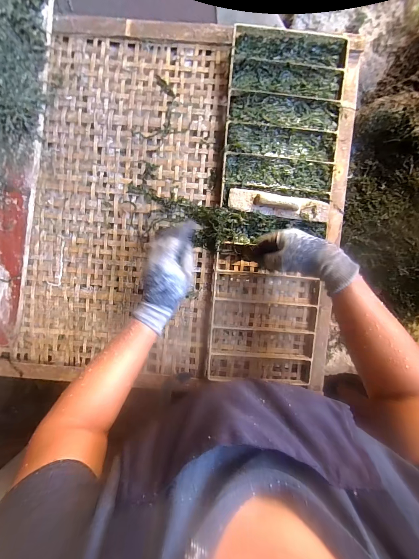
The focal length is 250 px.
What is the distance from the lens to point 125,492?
20.1cm

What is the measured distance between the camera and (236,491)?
202mm

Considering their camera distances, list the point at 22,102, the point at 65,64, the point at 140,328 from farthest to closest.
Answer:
1. the point at 65,64
2. the point at 22,102
3. the point at 140,328

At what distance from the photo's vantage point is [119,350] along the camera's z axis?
1.273 ft

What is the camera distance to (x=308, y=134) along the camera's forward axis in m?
0.512

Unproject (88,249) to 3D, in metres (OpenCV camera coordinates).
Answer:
(-0.270, -0.066, 0.555)

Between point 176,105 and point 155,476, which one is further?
point 176,105

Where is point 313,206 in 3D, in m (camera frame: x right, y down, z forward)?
(0.211, -0.149, 0.506)

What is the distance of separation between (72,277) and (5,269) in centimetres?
14.0

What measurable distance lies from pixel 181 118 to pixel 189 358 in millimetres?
524

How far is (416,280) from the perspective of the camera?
624 mm

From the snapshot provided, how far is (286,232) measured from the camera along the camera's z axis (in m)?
0.422

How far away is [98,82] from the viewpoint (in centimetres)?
53.7

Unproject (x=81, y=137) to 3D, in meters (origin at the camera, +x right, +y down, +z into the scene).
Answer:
(-0.280, -0.309, 0.543)

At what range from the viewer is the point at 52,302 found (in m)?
0.563

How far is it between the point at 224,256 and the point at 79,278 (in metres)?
0.329

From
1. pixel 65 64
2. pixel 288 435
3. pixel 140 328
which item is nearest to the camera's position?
pixel 288 435

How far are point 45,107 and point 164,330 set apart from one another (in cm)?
54.3

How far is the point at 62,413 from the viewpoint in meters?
0.324

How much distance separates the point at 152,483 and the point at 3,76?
0.709 meters

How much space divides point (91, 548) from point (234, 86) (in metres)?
0.667

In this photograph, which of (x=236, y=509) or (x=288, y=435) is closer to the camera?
(x=236, y=509)

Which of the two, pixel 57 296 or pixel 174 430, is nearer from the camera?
pixel 174 430
